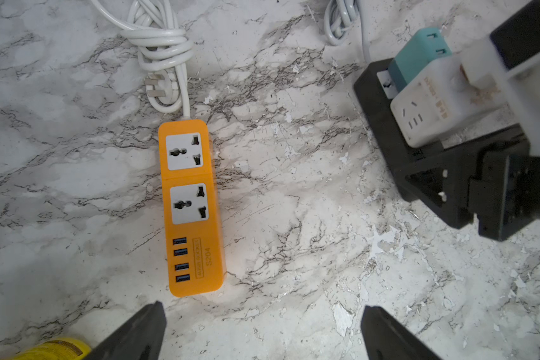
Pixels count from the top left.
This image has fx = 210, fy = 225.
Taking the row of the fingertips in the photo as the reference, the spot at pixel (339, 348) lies below it.
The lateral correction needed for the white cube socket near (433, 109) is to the right.
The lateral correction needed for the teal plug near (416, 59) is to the right.
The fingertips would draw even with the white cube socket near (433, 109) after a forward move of 13 cm.
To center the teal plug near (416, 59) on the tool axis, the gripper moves 15 cm right and 10 cm up.
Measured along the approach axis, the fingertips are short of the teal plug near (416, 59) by 18 cm.
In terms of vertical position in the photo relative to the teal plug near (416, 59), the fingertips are further down.
